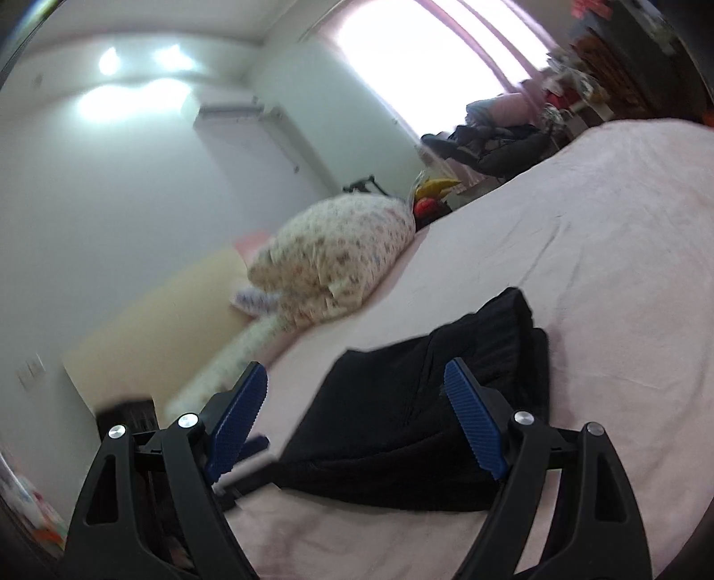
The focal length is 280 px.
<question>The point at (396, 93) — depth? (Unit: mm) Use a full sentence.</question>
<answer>The point at (396, 93) is at a depth of 1916 mm.</answer>
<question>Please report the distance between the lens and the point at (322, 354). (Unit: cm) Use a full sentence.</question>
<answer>The camera sees the point at (322, 354) at a depth of 68.1 cm.</answer>
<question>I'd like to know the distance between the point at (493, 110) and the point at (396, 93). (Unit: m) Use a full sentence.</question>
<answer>In the real scene, the point at (493, 110) and the point at (396, 93) are separated by 1.089 m, point to point.</answer>
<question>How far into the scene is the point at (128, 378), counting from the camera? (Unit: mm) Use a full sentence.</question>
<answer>The point at (128, 378) has a depth from the camera of 792 mm.</answer>
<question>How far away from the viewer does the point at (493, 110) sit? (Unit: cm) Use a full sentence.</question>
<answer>The camera sees the point at (493, 110) at a depth of 118.1 cm.</answer>
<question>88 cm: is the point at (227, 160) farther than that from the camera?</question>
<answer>Yes</answer>
